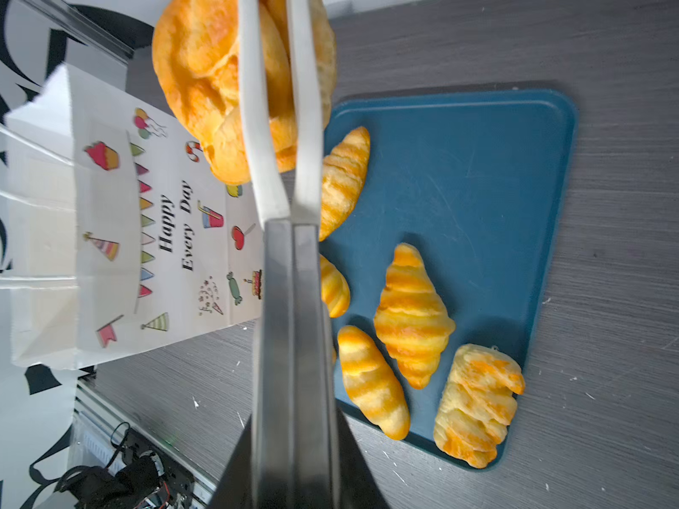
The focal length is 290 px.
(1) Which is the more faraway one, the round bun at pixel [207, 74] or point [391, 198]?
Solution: Point [391, 198]
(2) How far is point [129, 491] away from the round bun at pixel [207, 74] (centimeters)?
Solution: 62.2 cm
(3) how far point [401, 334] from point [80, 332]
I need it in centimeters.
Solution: 28.3 cm
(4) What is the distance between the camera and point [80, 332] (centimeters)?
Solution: 17.0 cm
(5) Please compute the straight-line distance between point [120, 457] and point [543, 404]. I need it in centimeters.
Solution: 75.4 cm
